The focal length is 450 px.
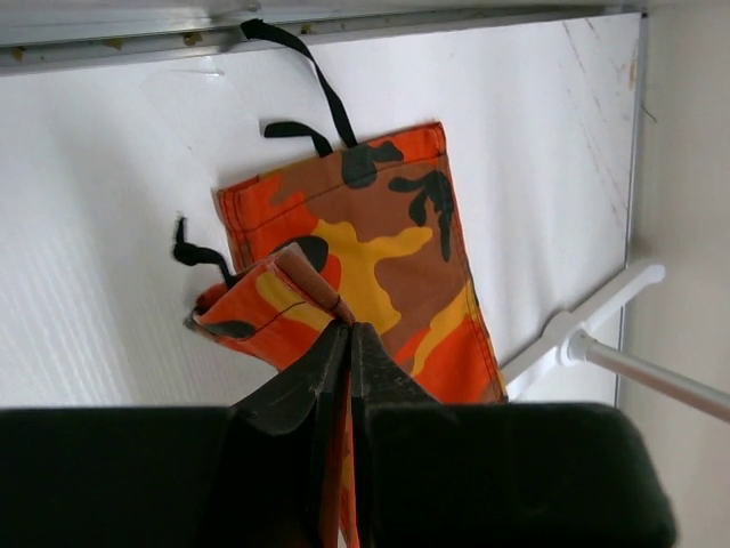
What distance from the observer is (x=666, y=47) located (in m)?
0.48

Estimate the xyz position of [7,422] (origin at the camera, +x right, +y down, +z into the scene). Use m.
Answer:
(-0.027, 0.011, 0.033)

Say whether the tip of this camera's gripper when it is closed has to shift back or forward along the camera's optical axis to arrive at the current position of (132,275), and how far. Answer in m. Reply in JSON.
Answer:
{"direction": "forward", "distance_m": 0.104}

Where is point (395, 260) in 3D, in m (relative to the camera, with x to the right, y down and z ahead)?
(0.021, -0.015, 0.349)

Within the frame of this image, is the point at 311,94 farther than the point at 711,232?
No

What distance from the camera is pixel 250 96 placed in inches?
10.45

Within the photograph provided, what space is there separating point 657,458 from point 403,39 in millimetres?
700

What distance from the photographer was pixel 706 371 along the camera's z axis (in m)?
0.56

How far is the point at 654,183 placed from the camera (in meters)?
0.54

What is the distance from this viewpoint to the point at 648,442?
26.44 inches

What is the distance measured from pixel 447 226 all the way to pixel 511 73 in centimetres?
14.4

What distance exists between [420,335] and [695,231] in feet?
1.24

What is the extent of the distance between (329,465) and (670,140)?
582 millimetres

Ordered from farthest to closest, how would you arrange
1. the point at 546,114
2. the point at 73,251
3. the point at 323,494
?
the point at 546,114 → the point at 73,251 → the point at 323,494

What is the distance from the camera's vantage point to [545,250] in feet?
1.52

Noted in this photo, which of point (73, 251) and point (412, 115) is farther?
point (412, 115)

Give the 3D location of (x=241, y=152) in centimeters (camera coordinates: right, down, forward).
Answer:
(-7.7, -7.8, 27.1)

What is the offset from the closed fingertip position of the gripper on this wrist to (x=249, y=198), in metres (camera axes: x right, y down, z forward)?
(-0.064, -0.064, 0.112)

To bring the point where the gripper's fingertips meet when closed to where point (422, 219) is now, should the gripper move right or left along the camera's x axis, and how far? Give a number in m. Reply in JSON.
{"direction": "right", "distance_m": 0.049}

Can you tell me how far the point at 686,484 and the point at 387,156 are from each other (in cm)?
67.5

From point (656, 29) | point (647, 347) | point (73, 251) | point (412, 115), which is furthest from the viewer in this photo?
point (647, 347)

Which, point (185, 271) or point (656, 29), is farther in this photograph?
point (656, 29)

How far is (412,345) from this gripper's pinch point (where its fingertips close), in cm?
24.7

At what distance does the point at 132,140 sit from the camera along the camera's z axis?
23.8 cm

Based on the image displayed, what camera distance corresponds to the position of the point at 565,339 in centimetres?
47.7

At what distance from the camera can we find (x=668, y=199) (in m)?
0.53

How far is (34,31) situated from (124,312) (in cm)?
14.4
